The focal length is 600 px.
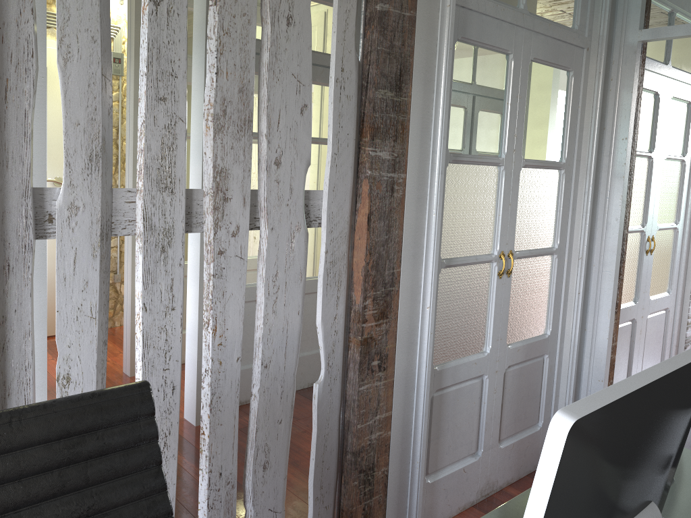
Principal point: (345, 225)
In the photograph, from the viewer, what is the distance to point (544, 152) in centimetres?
275

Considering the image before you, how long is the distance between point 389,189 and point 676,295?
116 inches

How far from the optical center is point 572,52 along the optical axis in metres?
2.78

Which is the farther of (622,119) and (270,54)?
(622,119)

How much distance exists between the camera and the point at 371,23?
6.27 feet

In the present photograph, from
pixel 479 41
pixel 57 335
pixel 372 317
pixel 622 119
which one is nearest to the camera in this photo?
pixel 57 335

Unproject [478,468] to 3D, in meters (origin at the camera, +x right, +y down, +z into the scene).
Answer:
(0.59, 1.08, 2.65)

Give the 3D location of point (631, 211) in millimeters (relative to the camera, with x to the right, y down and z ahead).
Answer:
(1646, -82, 3442)

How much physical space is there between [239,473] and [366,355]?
1.23m

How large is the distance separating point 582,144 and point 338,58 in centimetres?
159

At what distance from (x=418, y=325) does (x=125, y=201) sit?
1.16 m

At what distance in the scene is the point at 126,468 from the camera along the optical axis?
1.17 meters

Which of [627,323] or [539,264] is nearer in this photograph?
[539,264]

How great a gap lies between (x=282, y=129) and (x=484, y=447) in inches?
69.4

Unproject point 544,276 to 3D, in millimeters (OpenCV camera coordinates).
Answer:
(955, 243, 2871)

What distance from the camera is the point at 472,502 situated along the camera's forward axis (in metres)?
2.64

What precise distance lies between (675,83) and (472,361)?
231cm

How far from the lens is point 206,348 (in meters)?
1.67

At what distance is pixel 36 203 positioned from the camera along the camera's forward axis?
135 centimetres

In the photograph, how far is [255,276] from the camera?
15.1 feet

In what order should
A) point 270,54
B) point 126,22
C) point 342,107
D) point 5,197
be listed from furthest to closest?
point 126,22
point 342,107
point 270,54
point 5,197

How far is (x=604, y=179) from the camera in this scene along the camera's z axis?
2.97m

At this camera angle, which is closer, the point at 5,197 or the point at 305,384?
the point at 5,197
